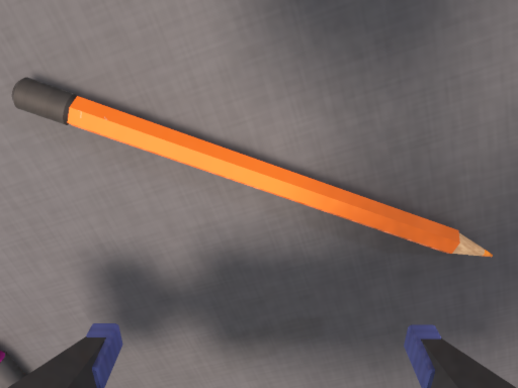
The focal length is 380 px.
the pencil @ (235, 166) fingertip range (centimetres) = 5.1
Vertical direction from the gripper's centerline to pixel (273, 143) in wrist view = up
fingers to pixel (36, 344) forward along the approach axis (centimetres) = 1.6
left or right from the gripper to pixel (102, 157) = left
